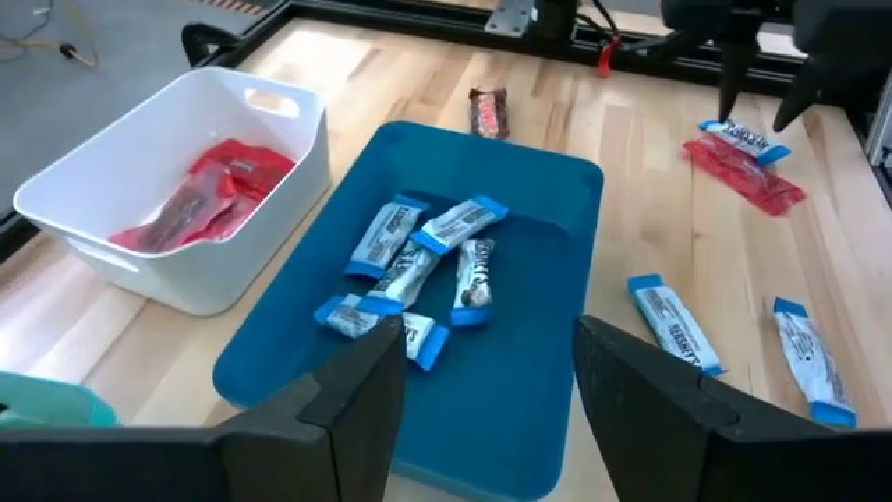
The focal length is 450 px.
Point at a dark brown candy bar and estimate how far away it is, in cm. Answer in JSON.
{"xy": [488, 102], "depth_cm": 48.6}
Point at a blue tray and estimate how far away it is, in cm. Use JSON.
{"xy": [481, 439], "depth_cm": 28.1}
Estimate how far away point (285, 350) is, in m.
0.30
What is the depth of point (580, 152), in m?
0.47
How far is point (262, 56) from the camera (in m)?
0.57
